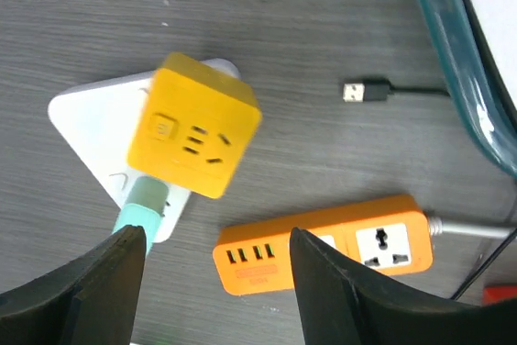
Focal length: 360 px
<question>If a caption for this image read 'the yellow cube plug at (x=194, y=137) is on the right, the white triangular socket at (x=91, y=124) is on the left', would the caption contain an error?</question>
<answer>no</answer>
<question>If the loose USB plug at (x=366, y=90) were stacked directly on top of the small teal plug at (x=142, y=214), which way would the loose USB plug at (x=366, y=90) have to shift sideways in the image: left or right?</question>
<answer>left</answer>
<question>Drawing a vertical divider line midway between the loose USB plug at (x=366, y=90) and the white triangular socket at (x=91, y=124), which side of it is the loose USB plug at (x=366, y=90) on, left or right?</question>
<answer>right</answer>
